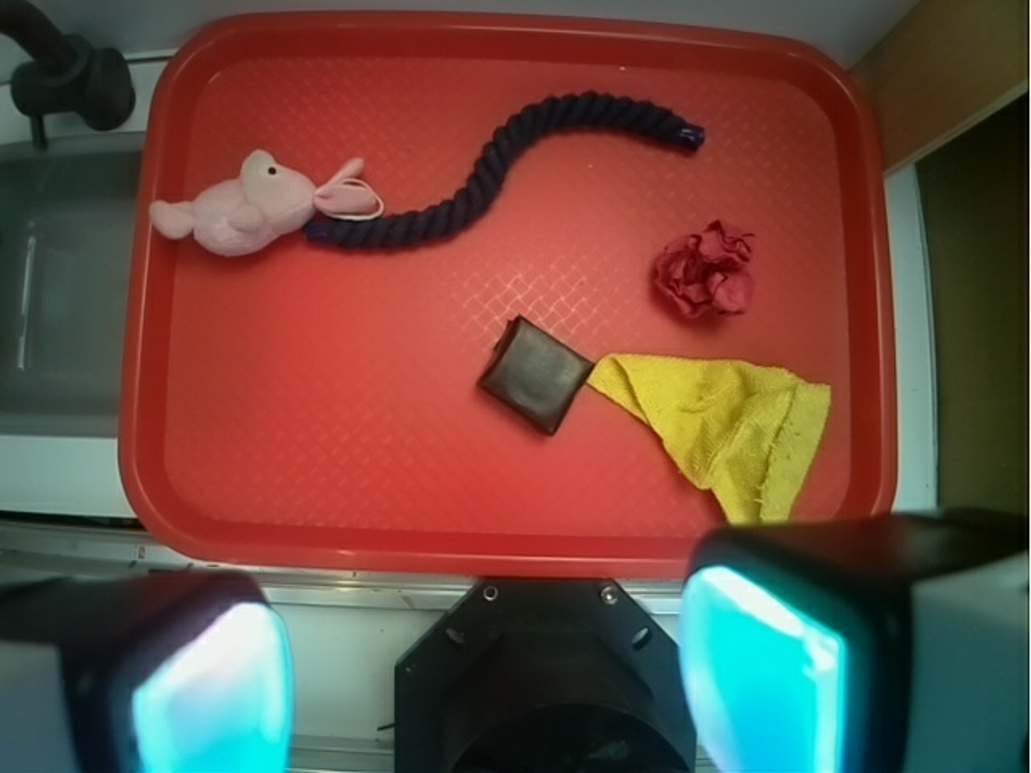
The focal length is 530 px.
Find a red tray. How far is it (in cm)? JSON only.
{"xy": [321, 467], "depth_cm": 26.7}
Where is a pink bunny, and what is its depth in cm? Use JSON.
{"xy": [256, 200], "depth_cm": 25.0}
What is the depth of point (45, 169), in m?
0.282
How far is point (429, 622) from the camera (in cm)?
26.0
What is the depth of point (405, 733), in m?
0.241
